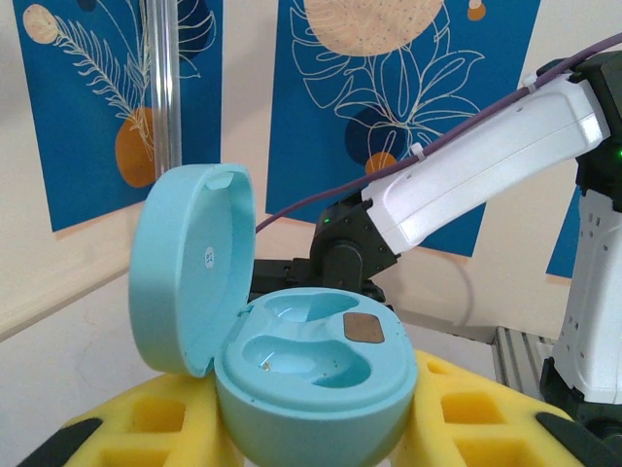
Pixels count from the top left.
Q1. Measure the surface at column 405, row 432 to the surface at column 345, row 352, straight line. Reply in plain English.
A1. I get 0.017 m.

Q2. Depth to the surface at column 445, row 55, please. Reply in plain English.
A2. The depth is 0.620 m.

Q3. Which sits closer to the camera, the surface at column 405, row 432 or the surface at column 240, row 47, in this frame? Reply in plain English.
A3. Looks like the surface at column 405, row 432.

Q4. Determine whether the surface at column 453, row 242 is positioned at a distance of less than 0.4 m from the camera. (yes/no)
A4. no

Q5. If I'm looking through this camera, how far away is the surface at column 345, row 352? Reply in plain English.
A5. 0.074 m from the camera.

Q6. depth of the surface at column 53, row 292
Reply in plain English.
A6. Looks like 0.650 m.

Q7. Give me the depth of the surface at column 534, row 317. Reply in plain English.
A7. It's roughly 0.696 m from the lens.

